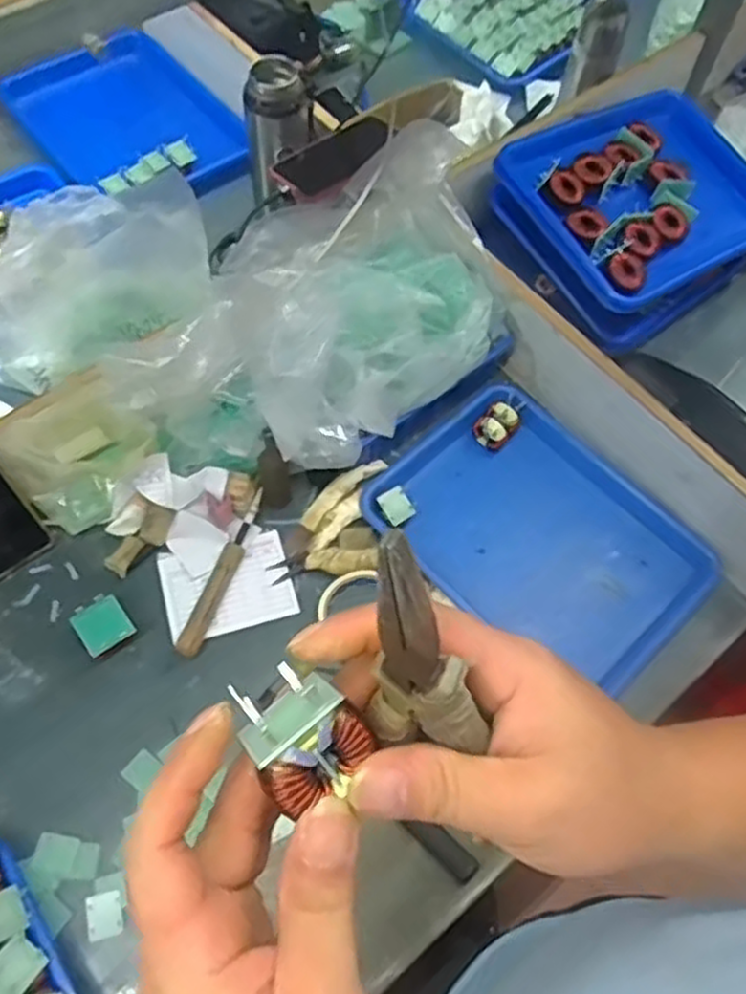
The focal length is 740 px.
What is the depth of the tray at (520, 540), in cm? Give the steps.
Opposite edges: (421, 439), (667, 643)
True size ≈ 34.9 cm
Apparent size = sqrt((667 - 421)^2 + (643 - 439)^2) = 320 px
Depth = focal length * true size / apparent size = 740 * 34.9 / 320 = 80.7 cm
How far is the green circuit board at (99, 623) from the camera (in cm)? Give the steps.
Opposite edges: (79, 639), (125, 611)
True size ≈ 5.3 cm
Apparent size = sqrt((125 - 79)^2 + (639 - 611)^2) = 54 px
Depth = focal length * true size / apparent size = 740 * 5.3 / 54 = 72.6 cm
